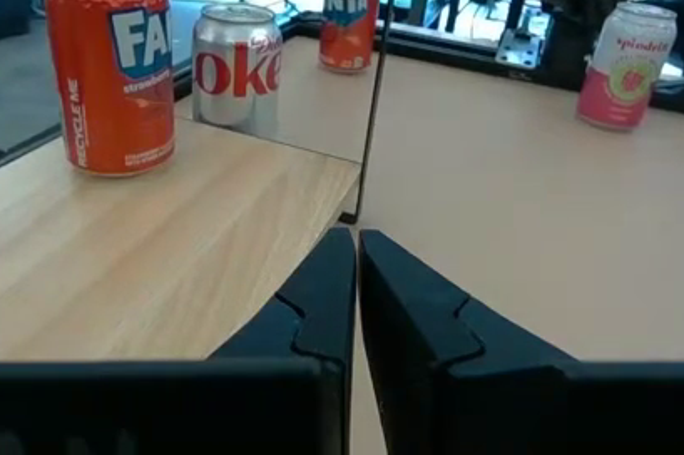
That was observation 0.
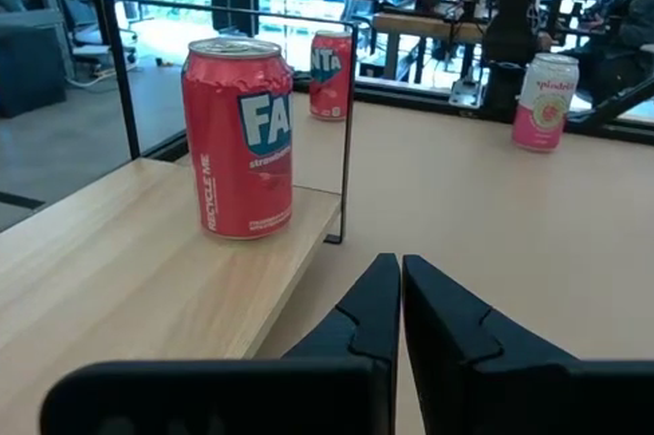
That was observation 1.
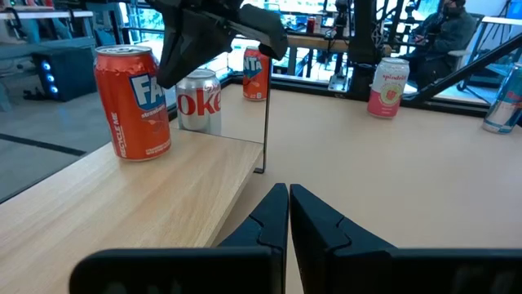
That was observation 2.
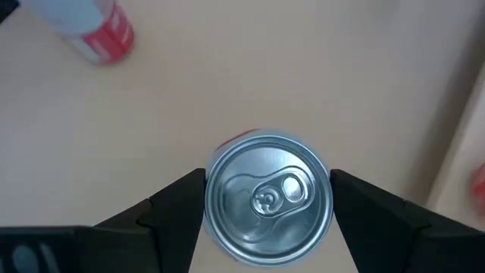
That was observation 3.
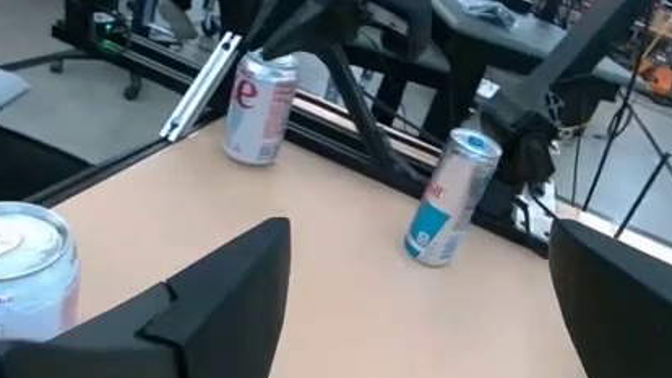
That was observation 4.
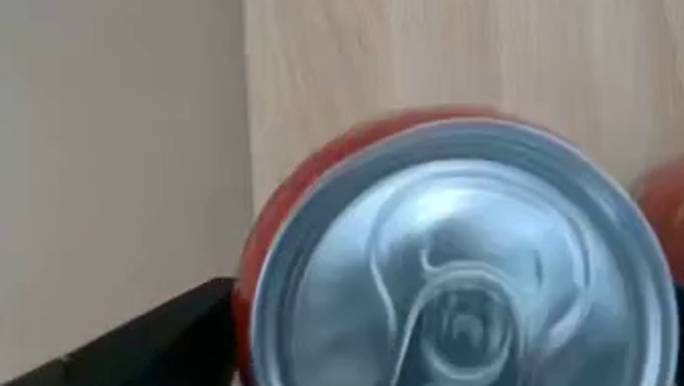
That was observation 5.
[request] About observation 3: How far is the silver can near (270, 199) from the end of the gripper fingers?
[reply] Estimated at 0.015 m.
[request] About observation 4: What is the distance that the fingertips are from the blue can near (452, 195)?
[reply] The fingertips are 0.418 m from the blue can near (452, 195).
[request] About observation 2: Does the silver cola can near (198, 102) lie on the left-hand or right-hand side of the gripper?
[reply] Looks like left.
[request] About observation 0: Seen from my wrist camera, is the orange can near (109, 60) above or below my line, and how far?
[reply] You need 0.007 m up.
